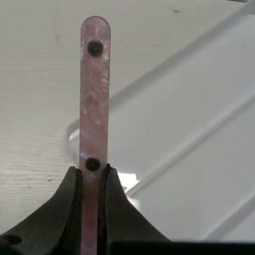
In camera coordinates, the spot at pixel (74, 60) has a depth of 35.7 centimeters.
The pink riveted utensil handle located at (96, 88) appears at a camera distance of 14.2 centimeters.
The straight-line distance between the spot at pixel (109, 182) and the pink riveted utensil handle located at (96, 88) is 4.0 centimeters.
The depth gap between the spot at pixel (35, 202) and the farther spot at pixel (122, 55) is 4.9 centimeters.
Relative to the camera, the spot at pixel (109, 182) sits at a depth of 12.4 centimeters.
